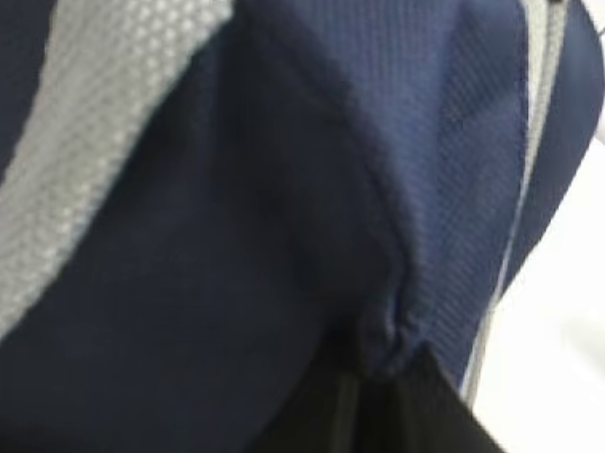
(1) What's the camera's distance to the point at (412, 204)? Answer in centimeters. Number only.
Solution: 10.3
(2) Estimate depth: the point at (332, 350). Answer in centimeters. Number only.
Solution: 10.9
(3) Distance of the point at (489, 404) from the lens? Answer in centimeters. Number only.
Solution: 42.7
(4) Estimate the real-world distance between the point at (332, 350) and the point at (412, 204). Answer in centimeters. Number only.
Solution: 2.3
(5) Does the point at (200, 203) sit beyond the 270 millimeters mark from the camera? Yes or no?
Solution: No
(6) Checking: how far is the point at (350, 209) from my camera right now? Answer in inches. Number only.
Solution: 4.2
